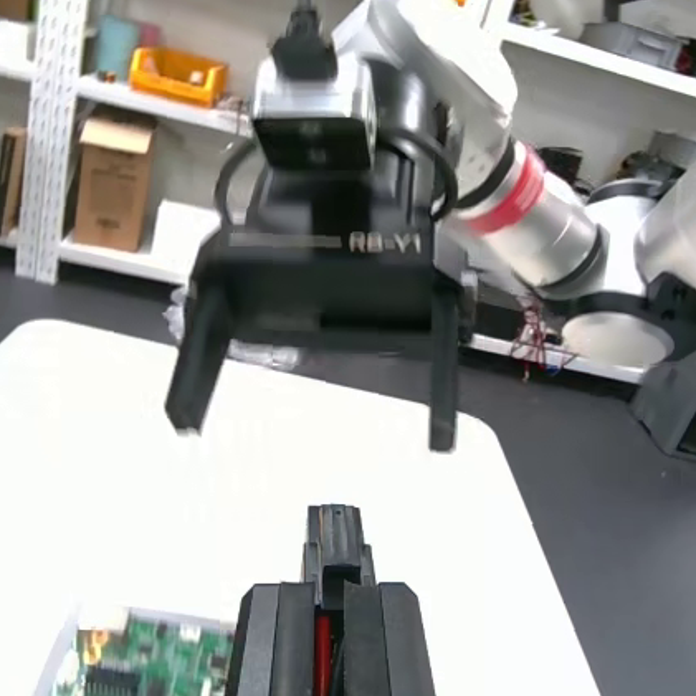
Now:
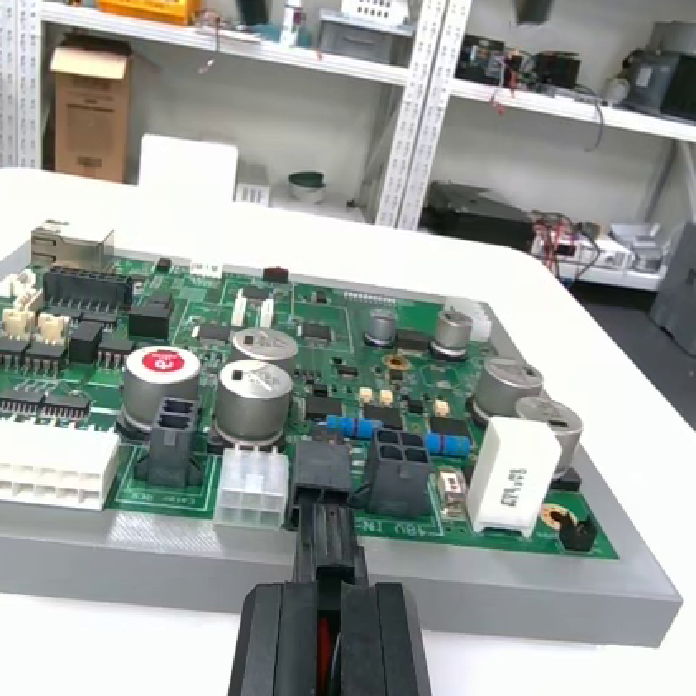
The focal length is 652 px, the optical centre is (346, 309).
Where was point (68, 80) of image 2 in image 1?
[95, 149]
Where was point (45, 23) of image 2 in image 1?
[79, 97]
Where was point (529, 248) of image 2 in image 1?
[519, 337]
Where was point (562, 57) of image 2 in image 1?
[565, 153]
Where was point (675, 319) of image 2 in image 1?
[653, 415]
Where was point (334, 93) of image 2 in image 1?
hidden
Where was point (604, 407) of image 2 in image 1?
[513, 624]
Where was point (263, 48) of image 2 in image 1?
hidden
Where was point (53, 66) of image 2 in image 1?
[83, 138]
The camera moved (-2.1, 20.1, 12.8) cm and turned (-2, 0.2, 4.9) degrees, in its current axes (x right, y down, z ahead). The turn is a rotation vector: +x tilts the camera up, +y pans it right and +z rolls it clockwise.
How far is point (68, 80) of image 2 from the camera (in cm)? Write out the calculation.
Same point in image 1: (95, 149)
Lens distortion: small
Corrected for the turn = (95, 149) rotated by (2, -0.2, -4.9) degrees = (76, 147)
Disparity in y = 147 − 80 = 67 px
Pixels from centre = 147 − 309 = -162 px
Depth = (focal length × move down − pixels from centre × move ahead) / disparity = (652 × 20.1 − (-162) × 12.8) / 67 = (13105.2 − (-2073.6)) / 67 = 15178.8 / 67 = 226.5 cm
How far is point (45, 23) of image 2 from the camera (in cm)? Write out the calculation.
Same point in image 1: (79, 97)
Lens distortion: small
Corrected for the turn = (79, 97) rotated by (2, -0.2, -4.9) degrees = (55, 95)
Disparity in y = 95 − 23 = 72 px
Pixels from centre = 95 − 309 = -214 px
Depth = (focal length × move down − pixels from centre × move ahead) / disparity = (652 × 20.1 − (-214) × 12.8) / 72 = (13105.2 − (-2739.2)) / 72 = 15844.4 / 72 = 220.1 cm
